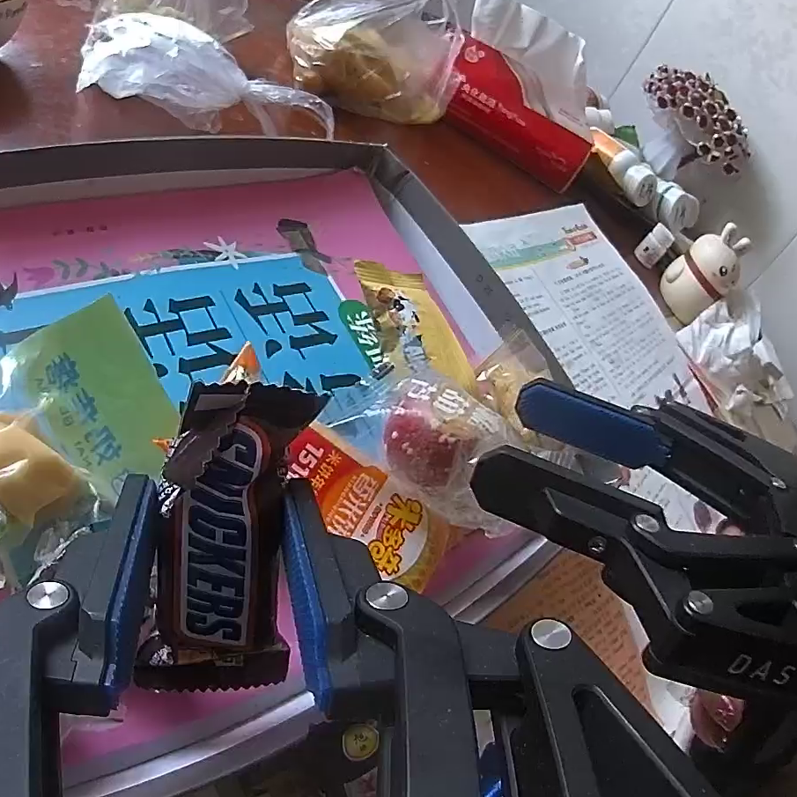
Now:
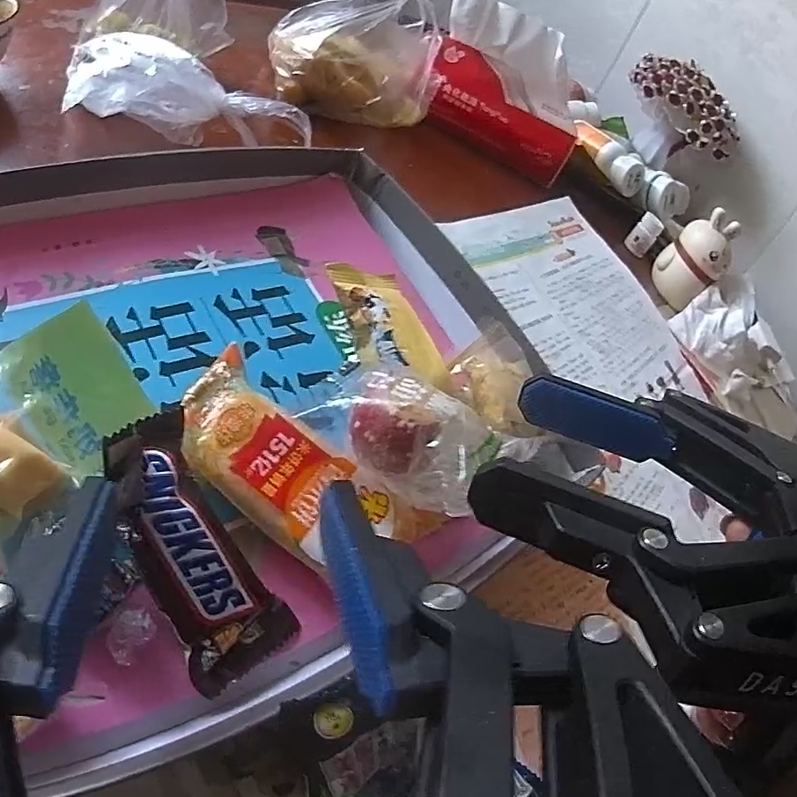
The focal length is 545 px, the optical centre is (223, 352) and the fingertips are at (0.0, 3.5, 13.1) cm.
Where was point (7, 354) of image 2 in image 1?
[24, 348]
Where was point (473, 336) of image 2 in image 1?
[495, 343]
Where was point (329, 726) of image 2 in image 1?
[357, 747]
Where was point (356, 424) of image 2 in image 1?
[393, 435]
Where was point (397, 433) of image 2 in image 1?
[438, 448]
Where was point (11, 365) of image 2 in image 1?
[27, 361]
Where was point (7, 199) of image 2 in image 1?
[17, 180]
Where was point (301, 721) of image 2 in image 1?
[330, 743]
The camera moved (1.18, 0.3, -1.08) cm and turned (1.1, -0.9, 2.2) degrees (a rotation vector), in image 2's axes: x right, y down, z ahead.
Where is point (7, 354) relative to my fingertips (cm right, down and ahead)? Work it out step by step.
Same point in image 1: (24, 348)
Lens distortion: too large to triangulate
Depth ≈ 16.7 cm
Right of the camera ≈ -7.0 cm
Down from the camera ≈ 0.1 cm
Offset = (right, down, depth) - fingertips = (-7.0, 0.1, 16.7) - (0.0, 3.5, 13.1) = (-7.0, -3.4, 3.6) cm
Between the fingers? no
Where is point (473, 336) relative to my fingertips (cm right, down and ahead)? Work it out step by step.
Same point in image 1: (495, 343)
Lens distortion: too large to triangulate
Depth ≈ 26.0 cm
Right of the camera ≈ 12.9 cm
Down from the camera ≈ -0.8 cm
Offset = (right, down, depth) - fingertips = (12.9, -0.8, 26.0) - (0.0, 3.5, 13.1) = (12.9, -4.3, 12.9) cm
Between the fingers? no
